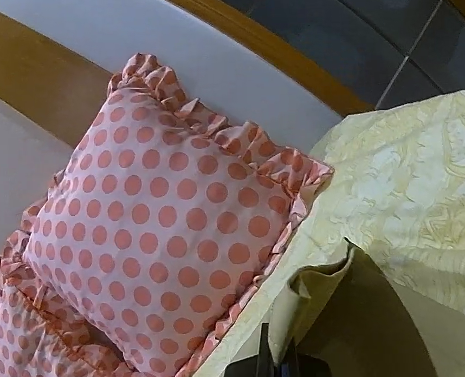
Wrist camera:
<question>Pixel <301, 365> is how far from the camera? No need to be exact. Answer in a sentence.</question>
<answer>I'd estimate 9 cm.</answer>
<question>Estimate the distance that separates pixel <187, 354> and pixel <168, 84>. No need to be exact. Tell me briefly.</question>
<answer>46 cm or so.</answer>
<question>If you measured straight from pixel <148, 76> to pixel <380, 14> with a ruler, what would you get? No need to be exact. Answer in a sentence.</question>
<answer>They're about 96 cm apart.</answer>
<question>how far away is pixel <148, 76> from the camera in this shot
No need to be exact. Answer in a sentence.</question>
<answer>It's about 60 cm away.</answer>
